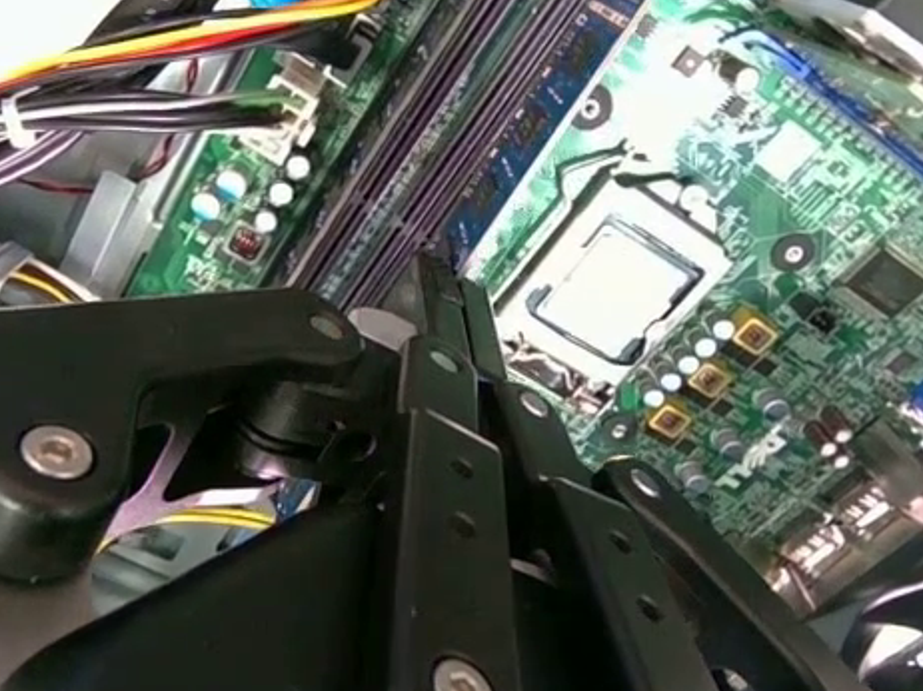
Input: What's the actual width across the square silver processor at (626, 266)? Round it. Reply in plain English.
Output: The span of the square silver processor at (626, 266) from edge to edge is 2 inches.
Input: How far into the scene is the square silver processor at (626, 266), counting from the camera? Round it. Reply in plain English.
Output: The estimated depth of the square silver processor at (626, 266) from the camera is 9 inches.
